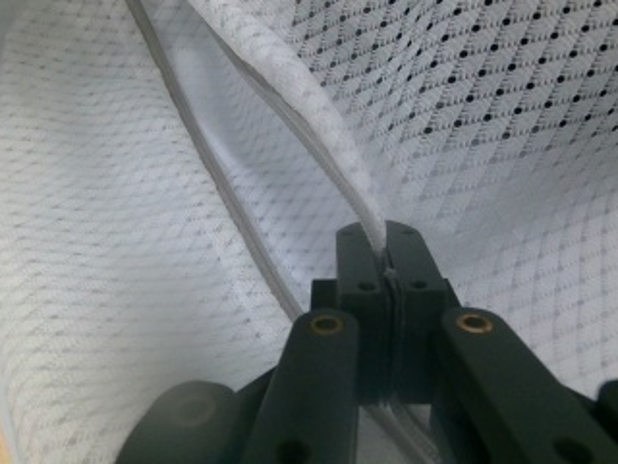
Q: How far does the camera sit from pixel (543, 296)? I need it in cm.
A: 15.7
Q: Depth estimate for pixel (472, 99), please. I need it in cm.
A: 13.9
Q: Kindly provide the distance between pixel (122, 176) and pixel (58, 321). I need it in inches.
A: 2.8
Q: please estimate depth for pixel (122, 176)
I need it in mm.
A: 181
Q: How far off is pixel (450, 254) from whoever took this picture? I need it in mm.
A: 160
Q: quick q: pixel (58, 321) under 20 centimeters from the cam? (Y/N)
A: Y.
